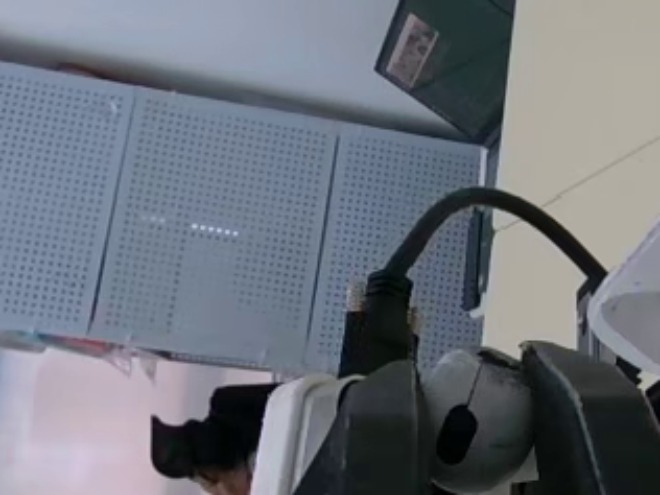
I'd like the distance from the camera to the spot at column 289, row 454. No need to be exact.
165 mm
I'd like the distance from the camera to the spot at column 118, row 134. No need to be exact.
1383 mm
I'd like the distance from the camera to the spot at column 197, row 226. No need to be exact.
1378 mm
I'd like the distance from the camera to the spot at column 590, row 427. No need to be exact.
76 mm
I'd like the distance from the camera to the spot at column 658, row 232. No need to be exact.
99 mm
